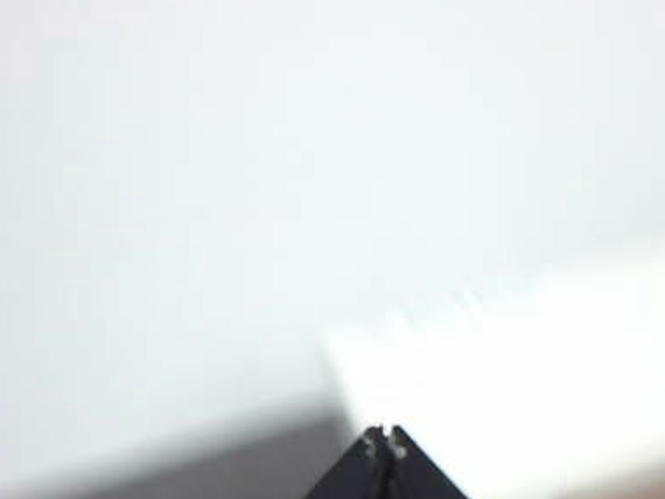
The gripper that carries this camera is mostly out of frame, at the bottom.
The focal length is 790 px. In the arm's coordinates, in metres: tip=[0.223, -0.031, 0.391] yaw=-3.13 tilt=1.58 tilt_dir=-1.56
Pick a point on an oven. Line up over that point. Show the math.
Oven: pixel (634, 396)
Where the gripper would land: below the image
Gap right in the image ≈ 0.111 m
Gap up in the image ≈ 0.293 m
Image right, in the arm's axes = (cos(yaw), sin(yaw)) = (cos(-3.13), sin(-3.13)) = (-1.000, -0.012)
Image up, in the arm's axes = (-sin(yaw), cos(yaw)) = (0.012, -1.000)
Move = gap right × image right + gap up × image up = 0.111 × (-1.000, -0.012) + 0.293 × (0.012, -1.000) = (-0.107, -0.294) m
New position = tip + move = (0.223, -0.031) + (-0.107, -0.294) = (0.116, -0.325) m
Length of the move = √((-0.107)² + (-0.294)²) = 0.313 m
Lined up to begin with (within 0.02 m)? 0.313 ≥ 0.02, so no
